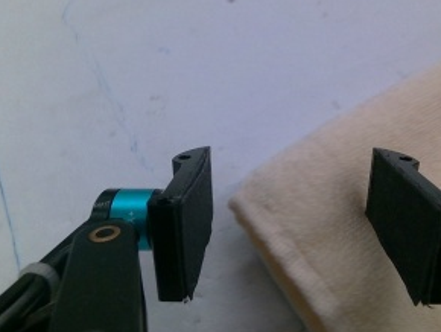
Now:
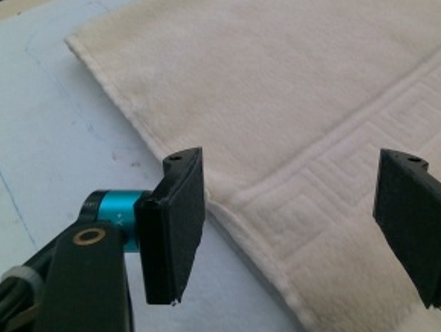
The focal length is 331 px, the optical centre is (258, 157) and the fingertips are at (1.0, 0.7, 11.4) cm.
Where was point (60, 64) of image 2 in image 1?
[102, 44]
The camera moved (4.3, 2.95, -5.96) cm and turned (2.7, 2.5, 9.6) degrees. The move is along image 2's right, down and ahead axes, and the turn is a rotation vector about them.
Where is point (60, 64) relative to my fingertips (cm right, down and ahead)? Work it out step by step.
In image 1: (102, 44)
Lens distortion: small
With the camera's turn undone = (102, 44) rotated by (-2.7, -2.5, -9.6) degrees = (71, 88)
Shift in y = 88 - 64 = 24 px
Pixels from centre = 88 - 157 = -69 px
Depth = (focal length * move down - pixels from centre * move ahead) / shift = (331 * 2.95 - (-69) * (-5.96)) / 24 = (976.45 - 411.24) / 24 = 565.21 / 24 = 23.6 cm
Right of the camera = (x - centre x) * depth / focal length = (60 - 258) * 23.6 / 331 = -14.1 cm
Down from the camera = (y - centre y) * depth / focal length = (64 - 157) * 23.6 / 331 = -6.6 cm
From the fingertips = (right, down, depth) - fingertips = (-14.1, -6.6, 23.6) - (1.0, 0.7, 11.4) = (-15.1, -7.3, 12.2) cm
Is that point where the fingertips would close? no
